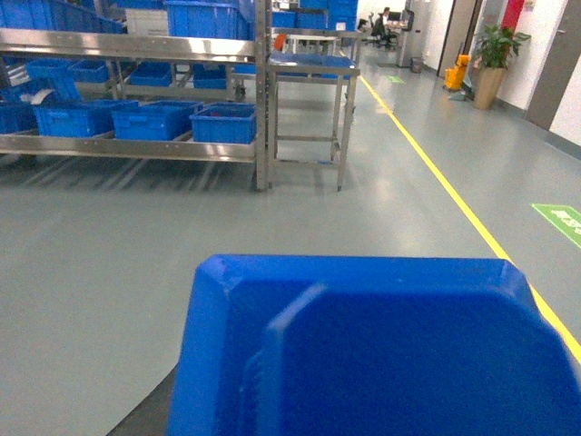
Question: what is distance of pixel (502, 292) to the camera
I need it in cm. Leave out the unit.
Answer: 6.0

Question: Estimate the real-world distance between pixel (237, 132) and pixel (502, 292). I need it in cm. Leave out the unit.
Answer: 216.8

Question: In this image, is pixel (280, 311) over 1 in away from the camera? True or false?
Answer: true

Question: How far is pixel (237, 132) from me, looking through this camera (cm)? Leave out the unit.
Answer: 211.7

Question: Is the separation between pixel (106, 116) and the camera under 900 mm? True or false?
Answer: false

